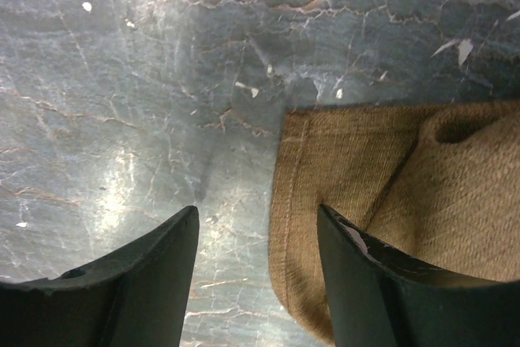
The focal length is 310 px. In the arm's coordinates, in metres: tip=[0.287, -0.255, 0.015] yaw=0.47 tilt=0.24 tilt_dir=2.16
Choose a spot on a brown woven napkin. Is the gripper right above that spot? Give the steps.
Brown woven napkin: at (456, 195)
Where the gripper would land: (256, 205)
Offset right in the image ≈ 0.077 m
Offset up in the image ≈ 0.027 m
Image right, in the arm's axes = (cos(yaw), sin(yaw)) = (cos(0.47), sin(0.47)) = (0.892, 0.453)
Image up, in the arm's axes = (-sin(yaw), cos(yaw)) = (-0.453, 0.892)
Move = offset right · image right + offset up · image up = 0.077 · (0.892, 0.453) + 0.027 · (-0.453, 0.892) = (0.056, 0.059) m
Target = tip + move = (0.287, -0.255) + (0.056, 0.059) = (0.343, -0.196) m
Distance to move = √(0.056² + 0.059²) = 0.081 m
Lined up (within 0.02 m)? 0.081 ≥ 0.02, so no
